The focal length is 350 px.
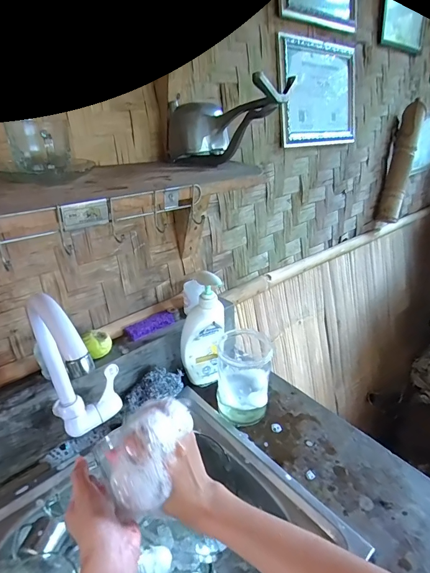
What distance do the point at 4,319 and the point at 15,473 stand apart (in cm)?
24.9

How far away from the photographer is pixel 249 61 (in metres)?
0.80

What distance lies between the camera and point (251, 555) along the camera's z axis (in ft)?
1.05

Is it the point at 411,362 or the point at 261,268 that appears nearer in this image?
the point at 261,268

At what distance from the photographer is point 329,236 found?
116.9cm

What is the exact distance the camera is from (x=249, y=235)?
91.6 centimetres

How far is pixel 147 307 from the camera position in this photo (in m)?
0.74

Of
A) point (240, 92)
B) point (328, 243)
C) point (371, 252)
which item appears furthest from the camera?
point (371, 252)

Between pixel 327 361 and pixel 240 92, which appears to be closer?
pixel 240 92

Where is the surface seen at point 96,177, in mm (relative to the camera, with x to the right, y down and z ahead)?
(-178, -164, 519)

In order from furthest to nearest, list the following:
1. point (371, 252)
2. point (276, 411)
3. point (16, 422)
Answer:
point (371, 252) > point (276, 411) > point (16, 422)

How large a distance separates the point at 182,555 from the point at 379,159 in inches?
53.31

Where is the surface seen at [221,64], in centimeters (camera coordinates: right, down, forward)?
(1.4, -47.7, 74.6)

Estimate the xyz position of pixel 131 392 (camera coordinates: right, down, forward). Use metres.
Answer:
(-0.159, 0.201, 0.655)

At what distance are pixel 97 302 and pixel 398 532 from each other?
1.984 ft

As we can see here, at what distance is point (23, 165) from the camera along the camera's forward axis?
18.51 inches

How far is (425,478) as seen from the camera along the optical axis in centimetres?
54.3

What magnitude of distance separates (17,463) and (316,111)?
1.07 metres

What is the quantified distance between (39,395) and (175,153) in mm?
486

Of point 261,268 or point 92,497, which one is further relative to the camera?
point 261,268

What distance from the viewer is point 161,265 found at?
746 millimetres

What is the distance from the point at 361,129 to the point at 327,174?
22.7 cm

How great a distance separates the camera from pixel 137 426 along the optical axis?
33.2cm
